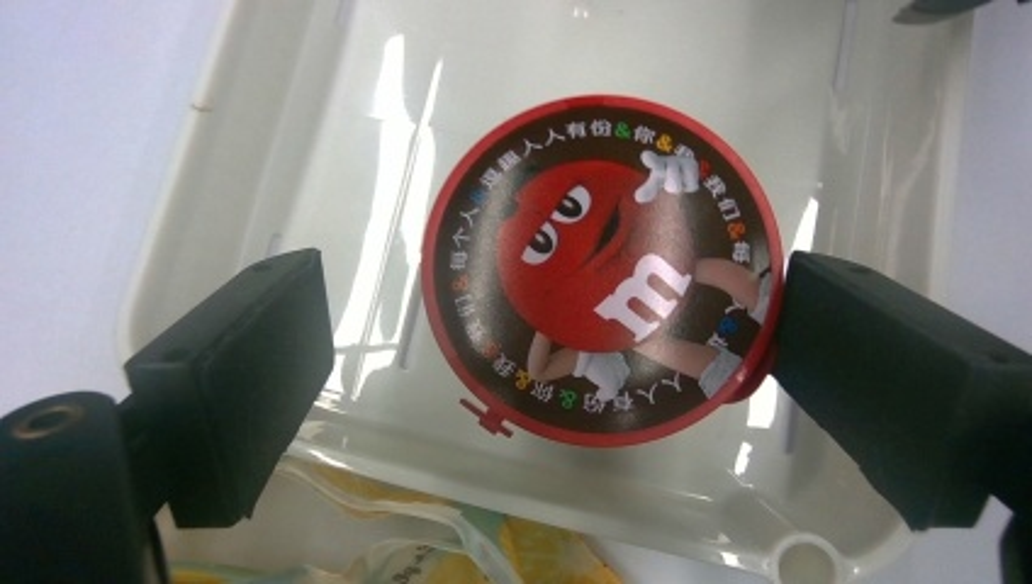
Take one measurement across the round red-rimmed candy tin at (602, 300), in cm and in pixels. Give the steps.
Real size ≈ 6.4 cm
Endpoints: (602, 96), (602, 444)
Size in the image = 444 - 96 = 348 px
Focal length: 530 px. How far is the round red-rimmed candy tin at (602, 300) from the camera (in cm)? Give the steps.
Depth = focal length · real size / size in the image = 530 · 6.4 / 348 = 9.7 cm
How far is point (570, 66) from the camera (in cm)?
18.4
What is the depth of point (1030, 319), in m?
0.155
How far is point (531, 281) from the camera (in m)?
0.093
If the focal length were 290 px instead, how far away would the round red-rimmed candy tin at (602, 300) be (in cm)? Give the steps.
Depth = focal length · real size / size in the image = 290 · 6.4 / 348 = 5.3 cm
